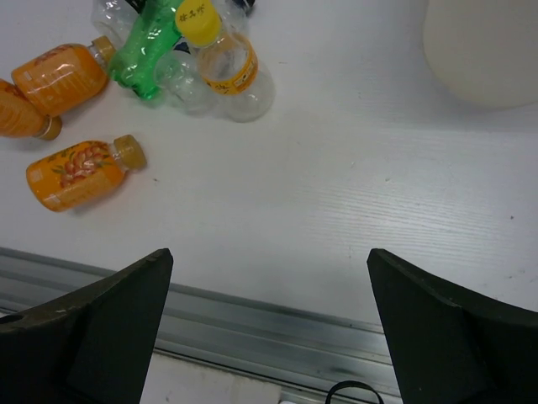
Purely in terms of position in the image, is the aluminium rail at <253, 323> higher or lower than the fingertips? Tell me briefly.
In the image, the aluminium rail at <253, 323> appears lower than the fingertips.

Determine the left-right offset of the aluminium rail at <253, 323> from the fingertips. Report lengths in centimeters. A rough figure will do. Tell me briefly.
Looks like 2 cm left.

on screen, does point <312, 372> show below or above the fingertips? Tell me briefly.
Point <312, 372> appears below the fingertips in the shot.

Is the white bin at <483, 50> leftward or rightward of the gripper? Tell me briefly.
Right for the white bin at <483, 50>.

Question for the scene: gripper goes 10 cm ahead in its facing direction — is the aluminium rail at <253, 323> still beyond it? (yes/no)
no

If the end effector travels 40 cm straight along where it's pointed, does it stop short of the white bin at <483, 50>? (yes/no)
no

